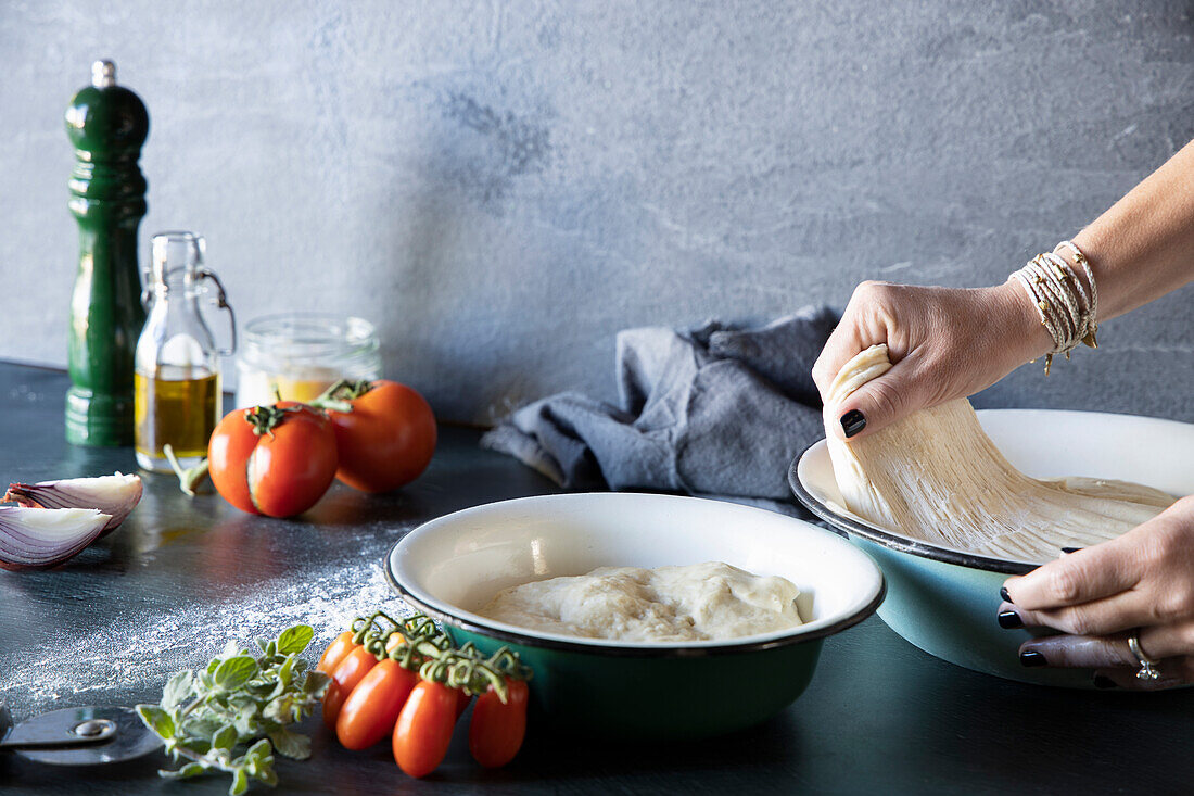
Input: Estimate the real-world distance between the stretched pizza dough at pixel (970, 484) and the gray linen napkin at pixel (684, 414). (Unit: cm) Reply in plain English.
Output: roughly 26.6 cm
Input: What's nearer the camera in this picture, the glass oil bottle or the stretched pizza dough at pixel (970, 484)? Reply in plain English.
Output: Should be the stretched pizza dough.
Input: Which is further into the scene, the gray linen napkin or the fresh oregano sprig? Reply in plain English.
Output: The gray linen napkin is further away.
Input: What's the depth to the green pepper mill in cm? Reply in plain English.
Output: The camera is 115.2 cm from the green pepper mill.
